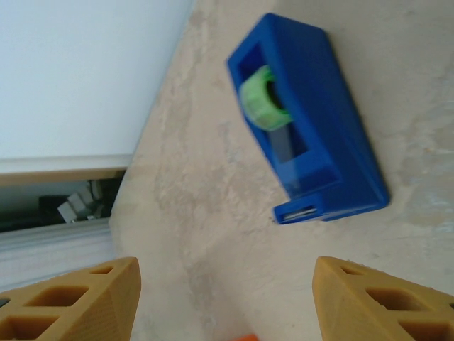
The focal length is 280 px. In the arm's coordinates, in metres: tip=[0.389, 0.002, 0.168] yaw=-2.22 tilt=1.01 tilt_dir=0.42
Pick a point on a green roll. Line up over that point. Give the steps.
Green roll: at (264, 96)
Going straight down, the gripper lands at: (421, 213)
Offset right in the image ≈ -0.066 m
Offset up in the image ≈ 0.078 m
Image right, in the arm's axes = (cos(yaw), sin(yaw)) = (cos(-2.22), sin(-2.22)) = (-0.605, -0.797)
Image up, in the arm's axes = (-sin(yaw), cos(yaw)) = (0.797, -0.605)
Move = offset right · image right + offset up · image up = -0.066 · (-0.605, -0.797) + 0.078 · (0.797, -0.605) = (0.102, 0.005) m
Goal = tip + move = (0.389, 0.002) + (0.102, 0.005) = (0.491, 0.007) m
Length of the move = √(0.102² + 0.005²) = 0.102 m
Lined up before moving (within 0.02 m)? 0.102 ≥ 0.02, so no
